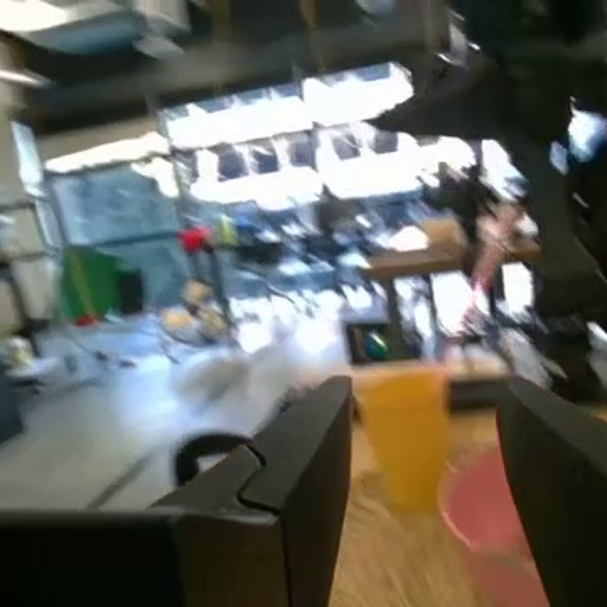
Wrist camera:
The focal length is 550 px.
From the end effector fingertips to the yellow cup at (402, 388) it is 40.0 centimetres.
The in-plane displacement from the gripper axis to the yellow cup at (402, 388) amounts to 1.1 centimetres right and 18.6 centimetres down.
